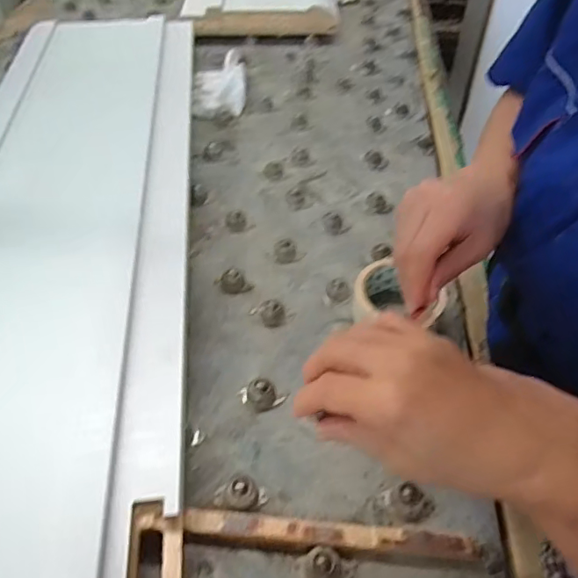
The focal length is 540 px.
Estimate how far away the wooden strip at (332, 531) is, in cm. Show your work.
Endpoints: (184, 522), (479, 548)
True size ≈ 23.4 cm
Size in pixels = sqrt((479 - 184)^2 + (548 - 522)^2) = 296 px
Depth = focal length * true size / size in pixels = 540 * 23.4 / 296 = 42.7 cm
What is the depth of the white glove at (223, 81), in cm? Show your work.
Endpoints: (232, 48), (232, 117)
True size ≈ 11.6 cm
Size in pixels = 117 - 48 = 69 px
Depth = focal length * true size / size in pixels = 540 * 11.6 / 69 = 90.8 cm
